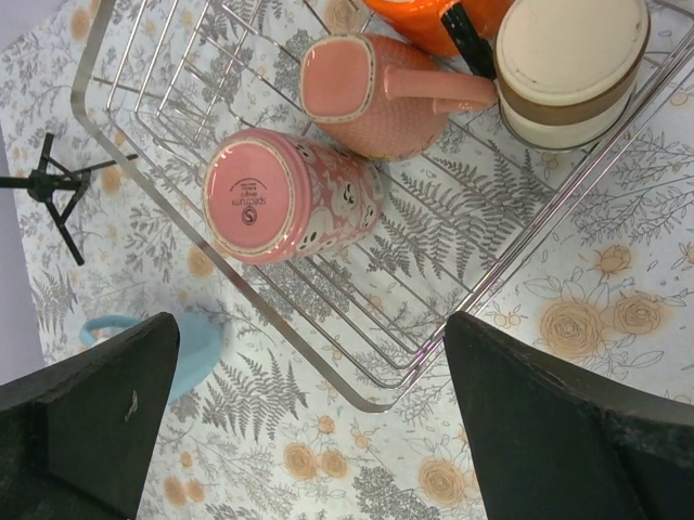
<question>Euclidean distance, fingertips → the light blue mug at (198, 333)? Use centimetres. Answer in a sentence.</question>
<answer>The light blue mug at (198, 333) sits 36.8 centimetres from the gripper's fingertips.</answer>
